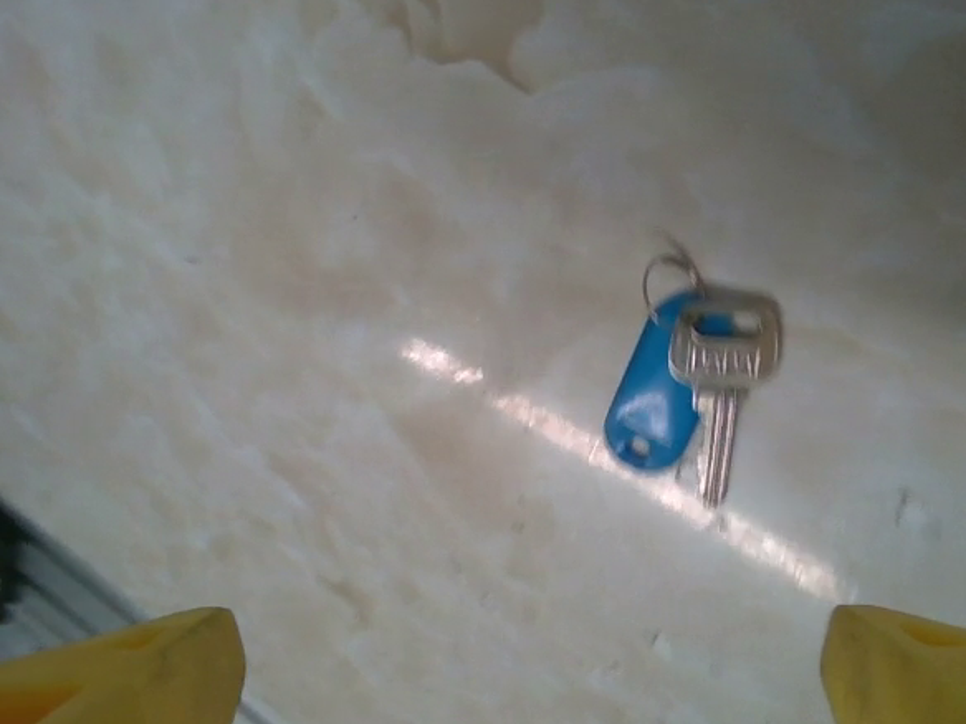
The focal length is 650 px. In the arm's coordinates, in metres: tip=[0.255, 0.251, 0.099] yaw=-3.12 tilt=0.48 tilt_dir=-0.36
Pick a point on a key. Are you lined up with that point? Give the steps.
Key: at (718, 366)
Spot straight below the gripper: (673, 451)
Error right in the picture ≈ 0.010 m
Error up in the picture ≈ 0.024 m
Picture right, in the arm's axes = (cos(yaw), sin(yaw)) = (cos(-3.12), sin(-3.12)) = (-1.000, -0.022)
Picture up, in the arm's axes = (-sin(yaw), cos(yaw)) = (0.022, -1.000)
Move = error right × picture right + error up × picture up = 0.010 × (-1.000, -0.022) + 0.024 × (0.022, -1.000) = (-0.009, -0.024) m
Target = tip + move = (0.255, 0.251) + (-0.009, -0.024) = (0.246, 0.227) m
Length of the move = √((-0.009)² + (-0.024)²) = 0.026 m
Lined up (within 0.02 m)? 0.026 ≥ 0.02, so no
